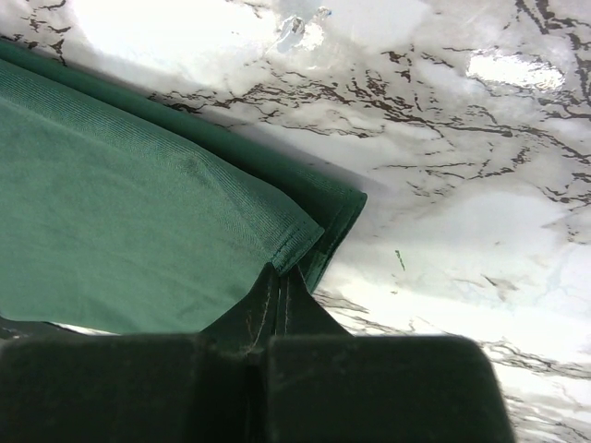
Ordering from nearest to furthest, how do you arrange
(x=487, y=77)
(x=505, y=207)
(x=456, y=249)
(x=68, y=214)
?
(x=487, y=77)
(x=505, y=207)
(x=456, y=249)
(x=68, y=214)

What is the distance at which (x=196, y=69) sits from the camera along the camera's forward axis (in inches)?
4.58

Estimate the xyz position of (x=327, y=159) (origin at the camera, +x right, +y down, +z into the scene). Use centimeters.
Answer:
(1.0, -2.3, 12.7)

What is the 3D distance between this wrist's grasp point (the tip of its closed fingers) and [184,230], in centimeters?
5.4

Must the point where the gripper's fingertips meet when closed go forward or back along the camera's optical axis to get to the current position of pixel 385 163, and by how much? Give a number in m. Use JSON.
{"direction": "back", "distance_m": 0.027}

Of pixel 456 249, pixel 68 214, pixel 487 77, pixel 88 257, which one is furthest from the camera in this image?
pixel 88 257

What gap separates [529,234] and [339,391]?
0.123 metres

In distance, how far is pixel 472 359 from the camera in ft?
0.107

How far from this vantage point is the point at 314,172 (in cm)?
13.2

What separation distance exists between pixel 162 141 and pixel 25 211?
126 millimetres

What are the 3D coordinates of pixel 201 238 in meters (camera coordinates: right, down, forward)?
(-0.045, 0.007, 0.169)

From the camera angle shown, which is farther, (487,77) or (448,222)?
(448,222)

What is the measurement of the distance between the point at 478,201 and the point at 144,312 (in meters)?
0.227

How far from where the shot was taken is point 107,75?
0.127 m

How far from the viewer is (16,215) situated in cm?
20.5

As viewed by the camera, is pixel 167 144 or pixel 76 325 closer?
pixel 167 144

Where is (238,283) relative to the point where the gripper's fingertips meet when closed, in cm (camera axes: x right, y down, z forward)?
(-2.5, 1.2, 3.9)

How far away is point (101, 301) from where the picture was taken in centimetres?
26.6

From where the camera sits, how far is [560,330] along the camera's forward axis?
159 mm

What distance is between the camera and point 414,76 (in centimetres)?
9.9

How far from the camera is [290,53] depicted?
10.4cm

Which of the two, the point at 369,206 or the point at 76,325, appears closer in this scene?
the point at 369,206

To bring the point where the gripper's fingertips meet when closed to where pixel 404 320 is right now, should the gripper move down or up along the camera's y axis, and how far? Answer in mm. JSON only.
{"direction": "down", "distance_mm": 31}

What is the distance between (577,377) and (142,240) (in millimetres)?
233

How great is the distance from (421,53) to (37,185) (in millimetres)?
184

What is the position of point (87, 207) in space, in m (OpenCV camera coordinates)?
(-0.106, -0.008, 0.180)

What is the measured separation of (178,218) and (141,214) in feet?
0.069
